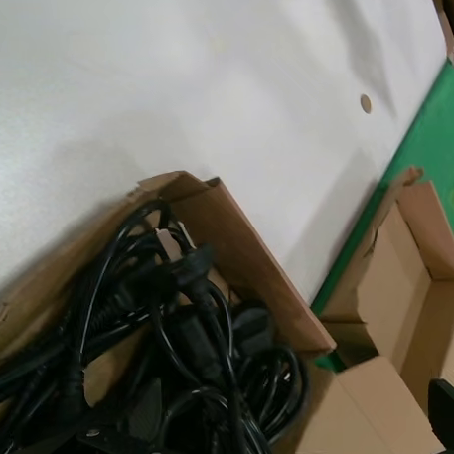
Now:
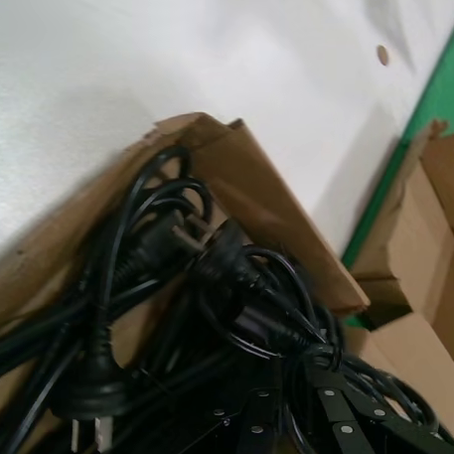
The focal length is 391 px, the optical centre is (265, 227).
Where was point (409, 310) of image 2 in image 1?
[376, 353]
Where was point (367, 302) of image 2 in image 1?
[333, 345]
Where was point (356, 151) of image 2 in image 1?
[334, 195]
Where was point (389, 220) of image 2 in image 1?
[361, 264]
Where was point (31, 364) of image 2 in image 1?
[8, 403]
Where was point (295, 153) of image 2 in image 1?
[274, 198]
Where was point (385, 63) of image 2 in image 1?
[368, 111]
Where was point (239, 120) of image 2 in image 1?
[217, 178]
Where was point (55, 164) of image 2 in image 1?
[44, 214]
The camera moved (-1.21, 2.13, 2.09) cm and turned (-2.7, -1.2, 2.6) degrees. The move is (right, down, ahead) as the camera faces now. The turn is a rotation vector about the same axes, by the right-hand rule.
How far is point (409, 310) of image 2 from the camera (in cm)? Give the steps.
In image 1: (376, 353)
Lens distortion: small
With the camera's turn undone = (376, 353) rotated by (2.7, 1.2, -2.6) degrees = (388, 328)
Disparity in x = 388 - 409 = -21 px
Pixels from centre = 388 - 265 = 123 px
Depth = (focal length * move right - pixels from centre * move ahead) / disparity = (391 * (-1.21) - 123 * 2.09) / (-21) = (-473.11 - 257.07) / (-21) = -730.18 / (-21) = 34.8 cm
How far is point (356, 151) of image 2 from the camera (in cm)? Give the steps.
In image 1: (334, 195)
Lens distortion: small
With the camera's turn undone = (334, 195) rotated by (2.7, 1.2, -2.6) degrees = (341, 173)
Disparity in y = 173 - 151 = 22 px
Pixels from centre = 173 - 227 = -54 px
Depth = (focal length * move down - pixels from centre * move ahead) / disparity = (391 * 2.13 - (-54) * 2.09) / 22 = (832.83 - (-112.86)) / 22 = 945.69 / 22 = 43.0 cm
